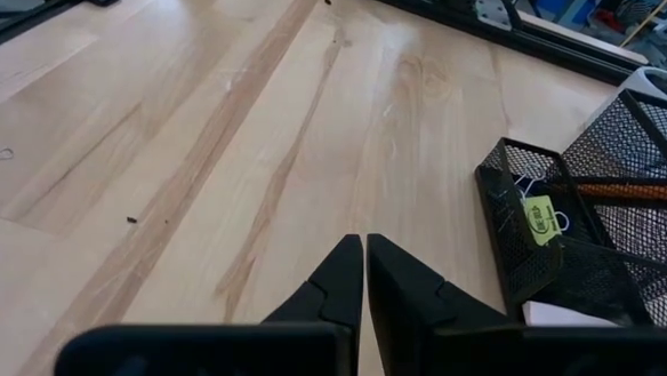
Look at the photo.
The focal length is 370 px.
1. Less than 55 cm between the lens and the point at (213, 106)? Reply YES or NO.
YES
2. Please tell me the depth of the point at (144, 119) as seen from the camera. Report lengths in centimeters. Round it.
25 cm from the camera.
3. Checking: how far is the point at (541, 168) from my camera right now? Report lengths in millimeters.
Depth: 291 mm.
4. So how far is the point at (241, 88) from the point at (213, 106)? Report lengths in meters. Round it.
Around 0.04 m.
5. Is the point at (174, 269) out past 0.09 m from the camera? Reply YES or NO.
YES
